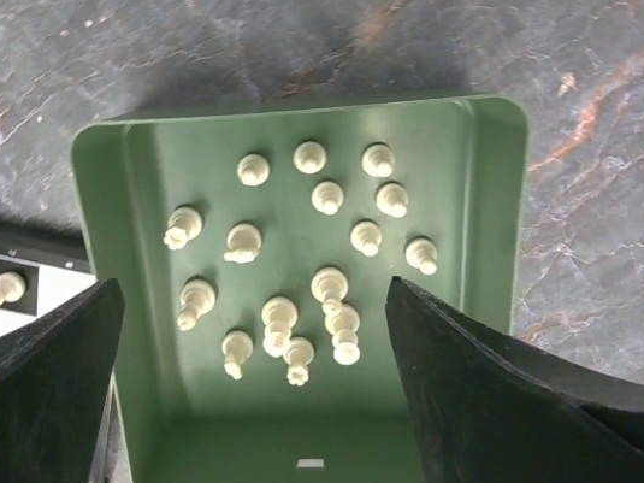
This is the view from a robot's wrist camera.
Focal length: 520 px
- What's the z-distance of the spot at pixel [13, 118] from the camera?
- About 25.0 cm
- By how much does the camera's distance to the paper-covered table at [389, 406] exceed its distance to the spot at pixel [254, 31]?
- I don't see a paper-covered table.
